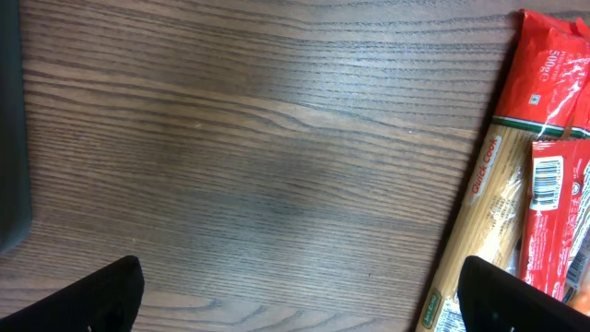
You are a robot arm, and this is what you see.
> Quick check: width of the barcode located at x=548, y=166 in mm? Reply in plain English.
About 17 millimetres, judging by the image.
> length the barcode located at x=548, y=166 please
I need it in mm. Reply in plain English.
32 millimetres end to end.
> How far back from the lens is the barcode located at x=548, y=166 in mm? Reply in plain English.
Depth: 174 millimetres.
